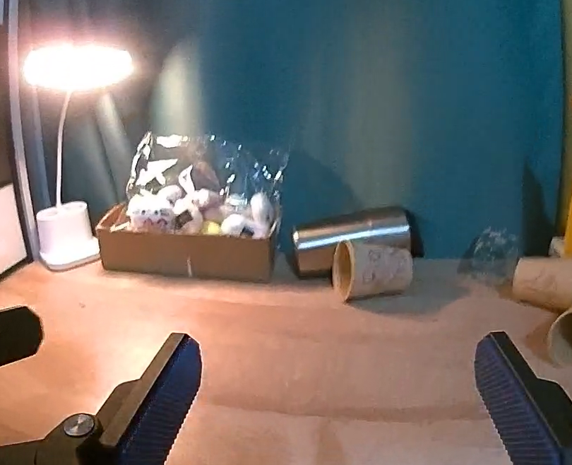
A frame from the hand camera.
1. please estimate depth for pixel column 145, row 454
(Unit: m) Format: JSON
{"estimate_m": 0.082}
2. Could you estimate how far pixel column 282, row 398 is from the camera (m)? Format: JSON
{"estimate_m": 0.362}
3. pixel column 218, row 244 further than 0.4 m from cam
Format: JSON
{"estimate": true}
